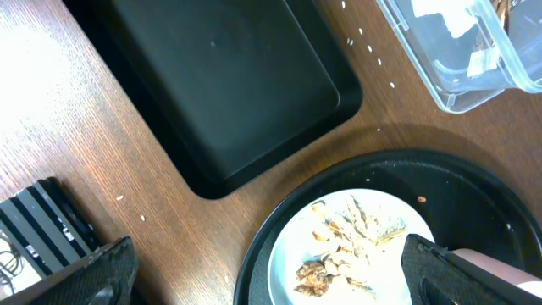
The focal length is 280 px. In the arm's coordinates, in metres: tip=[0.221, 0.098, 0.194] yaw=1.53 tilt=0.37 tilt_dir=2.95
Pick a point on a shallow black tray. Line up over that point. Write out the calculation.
Shallow black tray: pixel (477, 216)
Going straight down, the gripper lands at: (259, 170)
Gap right in the image: about 0.252 m
Gap up in the image: about -0.056 m
Image right, in the arm's axes = (cos(yaw), sin(yaw)) = (cos(1.53), sin(1.53)) = (0.041, 0.999)
Image up, in the arm's axes = (-sin(yaw), cos(yaw)) = (-0.999, 0.041)
Move = gap right * image right + gap up * image up = 0.252 * (0.041, 0.999) + (-0.056) * (-0.999, 0.041) = (0.066, 0.249) m
Goal = tip + move = (0.221, 0.098) + (0.066, 0.249) = (0.287, 0.347) m
Distance to move = sqrt(0.066^2 + 0.249^2) = 0.258 m
Lined up before the move (within 0.02 m)? 0.258 >= 0.02, so no
